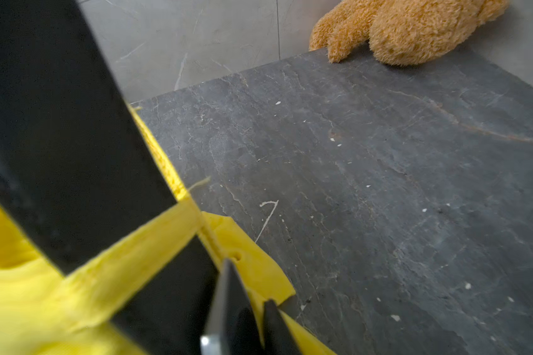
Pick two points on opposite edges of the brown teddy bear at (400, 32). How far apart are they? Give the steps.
True size ≈ 27.6 cm
Opposite edges: (312, 32), (472, 32)
Size in the image = 472 - 312 = 160 px
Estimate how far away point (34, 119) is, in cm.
4.5
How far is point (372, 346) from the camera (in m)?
0.175
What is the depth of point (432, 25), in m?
0.283
